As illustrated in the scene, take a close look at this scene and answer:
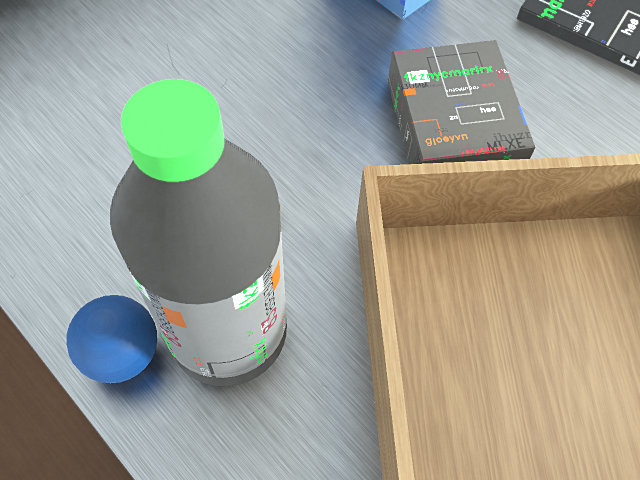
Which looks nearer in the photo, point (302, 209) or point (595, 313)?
point (595, 313)

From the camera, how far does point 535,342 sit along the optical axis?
1.220ft

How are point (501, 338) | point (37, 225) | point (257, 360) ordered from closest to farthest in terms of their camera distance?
point (257, 360)
point (501, 338)
point (37, 225)

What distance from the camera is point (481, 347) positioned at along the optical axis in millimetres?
370

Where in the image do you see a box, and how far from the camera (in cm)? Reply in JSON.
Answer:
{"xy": [457, 105], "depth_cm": 41.1}

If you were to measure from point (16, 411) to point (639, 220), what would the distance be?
1.12m

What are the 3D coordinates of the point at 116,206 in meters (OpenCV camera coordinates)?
(-0.073, -0.012, 0.255)

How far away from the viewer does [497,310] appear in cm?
38.0

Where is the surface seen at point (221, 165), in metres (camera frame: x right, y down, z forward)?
(-0.032, -0.025, 0.235)

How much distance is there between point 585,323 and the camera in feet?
1.24

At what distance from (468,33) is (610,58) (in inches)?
3.67

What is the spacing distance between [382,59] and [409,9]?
0.04m

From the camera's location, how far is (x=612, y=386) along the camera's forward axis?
36.1 cm

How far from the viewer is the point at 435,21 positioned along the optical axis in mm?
482

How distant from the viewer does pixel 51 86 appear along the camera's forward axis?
0.45 meters

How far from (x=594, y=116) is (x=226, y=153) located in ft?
0.97

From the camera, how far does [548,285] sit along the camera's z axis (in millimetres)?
387

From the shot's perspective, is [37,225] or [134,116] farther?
[37,225]

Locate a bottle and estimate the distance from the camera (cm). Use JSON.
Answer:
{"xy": [201, 235], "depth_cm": 24.0}
